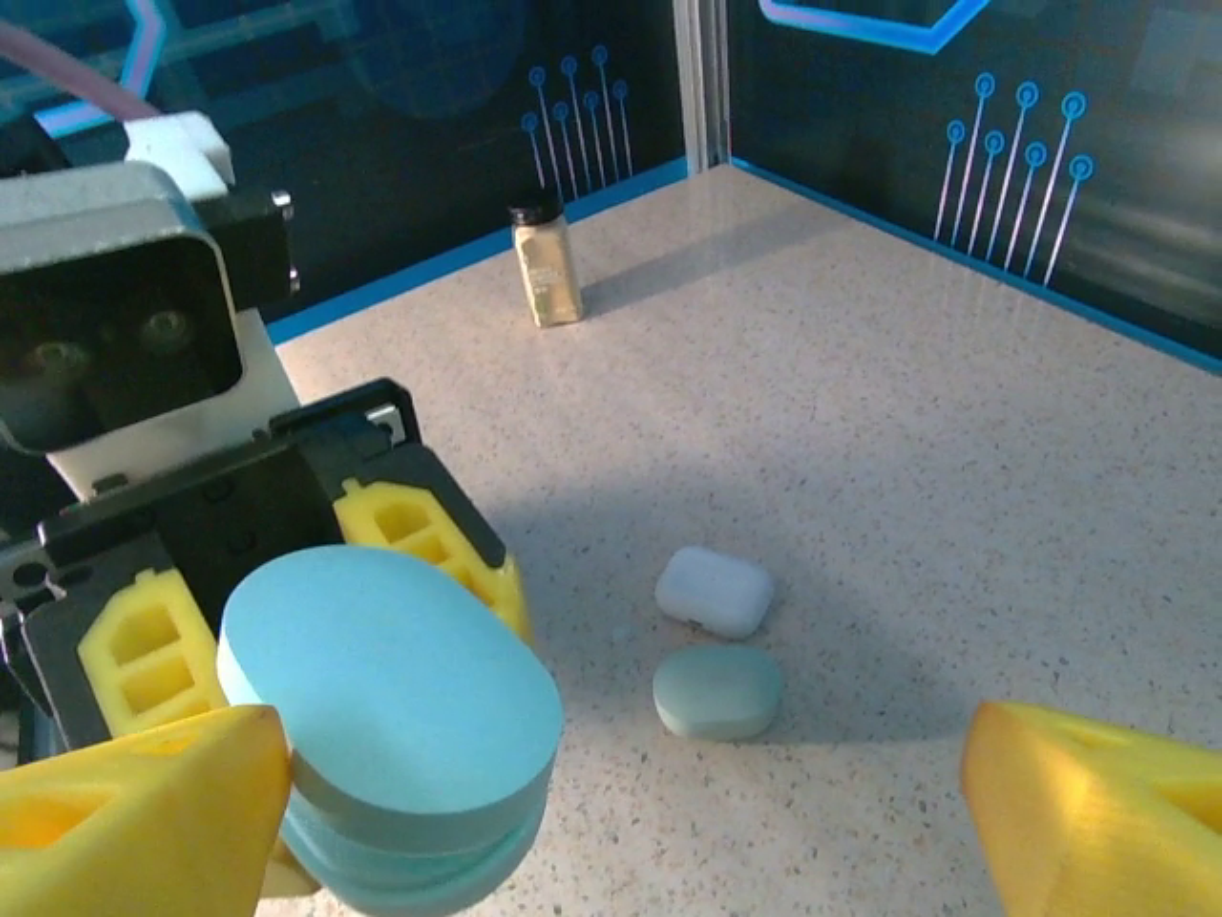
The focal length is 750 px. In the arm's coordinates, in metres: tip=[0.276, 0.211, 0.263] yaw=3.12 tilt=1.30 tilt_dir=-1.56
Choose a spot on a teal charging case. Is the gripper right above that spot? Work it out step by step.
Teal charging case: pixel (422, 715)
Going straight down, the gripper lands: below the image
Offset right in the image ≈ -0.029 m
Offset up in the image ≈ 0.009 m
Image right, in the arm's axes = (cos(yaw), sin(yaw)) = (cos(3.12), sin(3.12)) = (-1.000, 0.022)
Image up, in the arm's axes = (-sin(yaw), cos(yaw)) = (-0.022, -1.000)
Move = offset right × image right + offset up × image up = -0.029 × (-1.000, 0.022) + 0.009 × (-0.022, -1.000) = (0.029, -0.010) m
Target = tip + move = (0.276, 0.211) + (0.029, -0.010) = (0.305, 0.201) m
Length of the move = √(0.029² + (-0.010)²) = 0.031 m
Lined up (within 0.02 m)? 0.031 ≥ 0.02, so no
